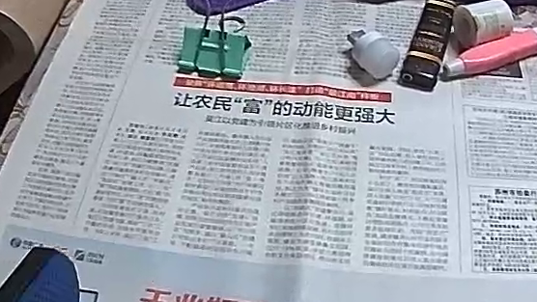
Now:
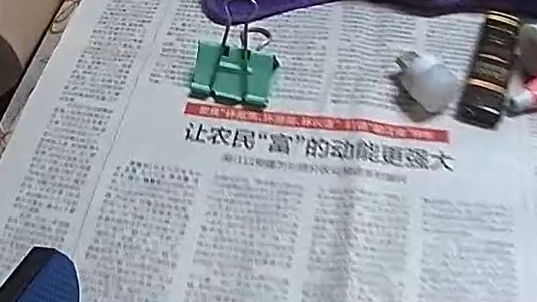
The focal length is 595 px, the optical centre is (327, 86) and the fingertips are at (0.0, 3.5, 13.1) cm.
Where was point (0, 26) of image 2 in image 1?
[18, 18]
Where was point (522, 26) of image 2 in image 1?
[456, 8]
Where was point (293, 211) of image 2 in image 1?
[262, 158]
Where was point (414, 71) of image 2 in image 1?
[361, 45]
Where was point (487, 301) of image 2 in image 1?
[423, 226]
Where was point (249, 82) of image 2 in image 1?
[226, 58]
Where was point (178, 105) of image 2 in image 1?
[168, 79]
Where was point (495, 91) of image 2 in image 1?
[432, 60]
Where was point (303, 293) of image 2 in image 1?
[271, 220]
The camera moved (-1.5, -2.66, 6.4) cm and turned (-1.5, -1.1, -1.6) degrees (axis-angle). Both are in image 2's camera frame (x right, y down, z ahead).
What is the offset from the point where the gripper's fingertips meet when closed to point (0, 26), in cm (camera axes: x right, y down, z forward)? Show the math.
In image 1: (18, 18)
Lens distortion: large, but it has little effect on this depth
Without the rotation = (18, 18) rotated by (1.5, 1.1, 1.6) degrees = (34, -5)
Parallax in x = 34 - 0 = 34 px
Pixels from centre = 34 - 327 = -293 px
Depth = (focal length * move right - pixels from centre * move ahead) / parallax = (595 * (-1.5) - (-293) * 6.4) / 34 = (-892.5 - (-1875.2)) / 34 = 982.7 / 34 = 28.9 cm
Right of the camera: about -17.9 cm
Down from the camera: about -3.3 cm
From the fingertips = (right, down, depth) - fingertips = (-17.9, -3.3, 28.9) - (0.0, 3.5, 13.1) = (-17.9, -6.8, 15.8) cm
Between the fingers? no
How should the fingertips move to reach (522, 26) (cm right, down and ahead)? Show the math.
In image 1: (456, 8)
Lens distortion: too large to triangulate
Estimated depth: about 31.8 cm
Right of the camera: about 10.9 cm
Down from the camera: about -3.3 cm
From the fingertips = (right, down, depth) - fingertips = (10.9, -3.3, 31.8) - (0.0, 3.5, 13.1) = (10.9, -6.8, 18.7) cm
Between the fingers? no
